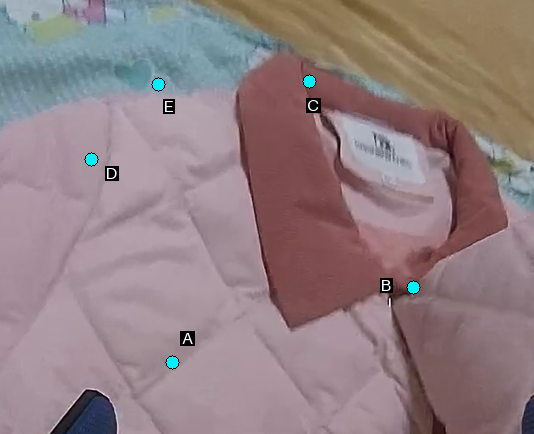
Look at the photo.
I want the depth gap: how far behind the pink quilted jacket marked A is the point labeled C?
13.9 cm.
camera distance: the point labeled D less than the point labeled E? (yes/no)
Yes.
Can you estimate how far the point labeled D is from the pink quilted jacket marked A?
11.7 cm.
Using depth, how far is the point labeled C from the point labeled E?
11.3 cm.
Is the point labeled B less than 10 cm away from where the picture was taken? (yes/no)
No.
